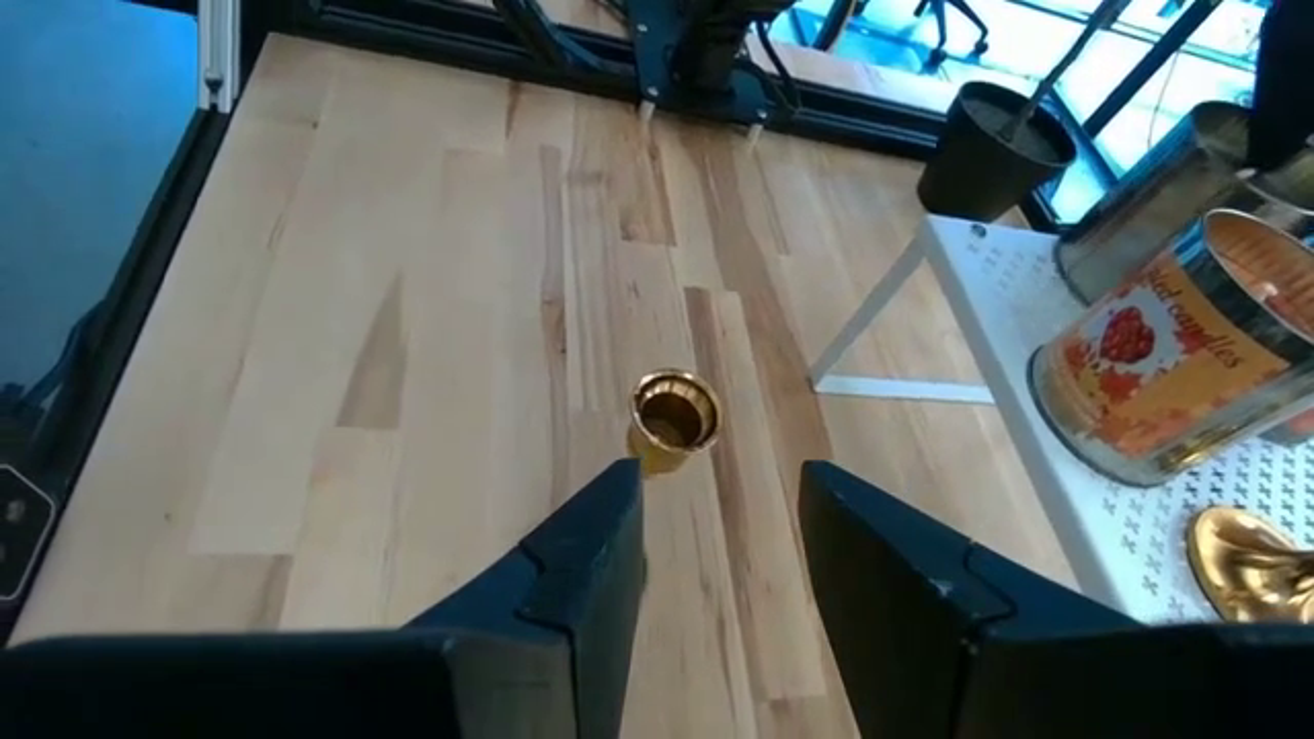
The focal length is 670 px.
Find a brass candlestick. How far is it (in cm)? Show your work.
Pixel: (672, 399)
Edges: (675, 370), (675, 469)
Apparent size = 469 - 370 = 99 px
True size: about 3.4 cm
Depth = focal length * true size / apparent size = 670 * 3.4 / 99 = 23.0 cm
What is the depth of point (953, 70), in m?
2.993
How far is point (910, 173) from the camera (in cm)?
68.2
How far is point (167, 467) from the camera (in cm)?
31.7
